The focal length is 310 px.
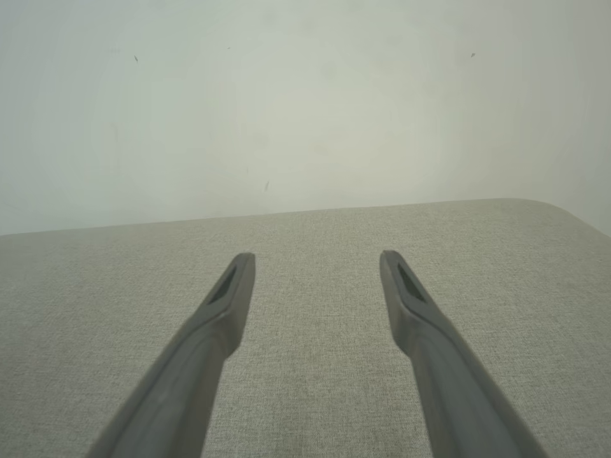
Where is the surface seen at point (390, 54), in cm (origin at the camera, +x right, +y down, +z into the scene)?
(14.4, -29.4, 53.3)

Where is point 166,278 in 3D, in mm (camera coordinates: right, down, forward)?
(-145, 53, 333)

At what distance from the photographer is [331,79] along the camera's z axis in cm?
55.9

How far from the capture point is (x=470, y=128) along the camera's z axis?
56.5 centimetres

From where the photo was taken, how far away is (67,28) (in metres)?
0.565

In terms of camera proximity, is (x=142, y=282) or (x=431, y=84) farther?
(x=431, y=84)

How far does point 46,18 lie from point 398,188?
0.693 m

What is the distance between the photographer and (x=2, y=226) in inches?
28.72

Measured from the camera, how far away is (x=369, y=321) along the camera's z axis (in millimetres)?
245

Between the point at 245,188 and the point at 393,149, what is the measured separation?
0.302 m

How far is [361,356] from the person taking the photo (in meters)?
0.217

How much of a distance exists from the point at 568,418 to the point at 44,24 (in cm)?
86.4

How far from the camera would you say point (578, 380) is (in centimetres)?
18.0

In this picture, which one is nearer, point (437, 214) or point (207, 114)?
point (437, 214)

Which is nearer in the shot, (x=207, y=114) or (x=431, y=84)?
(x=431, y=84)

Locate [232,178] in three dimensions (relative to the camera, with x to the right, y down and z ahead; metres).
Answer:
(-0.143, -0.100, 0.645)

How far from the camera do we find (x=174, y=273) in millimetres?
341

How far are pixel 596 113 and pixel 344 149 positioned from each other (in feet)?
1.527

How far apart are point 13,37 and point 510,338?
2.853ft

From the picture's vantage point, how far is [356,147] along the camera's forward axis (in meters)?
0.600

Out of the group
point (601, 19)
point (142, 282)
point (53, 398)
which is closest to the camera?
point (53, 398)

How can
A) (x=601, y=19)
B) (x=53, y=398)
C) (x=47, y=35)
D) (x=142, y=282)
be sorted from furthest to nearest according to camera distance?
(x=47, y=35) → (x=601, y=19) → (x=142, y=282) → (x=53, y=398)

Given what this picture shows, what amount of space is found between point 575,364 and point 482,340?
61mm
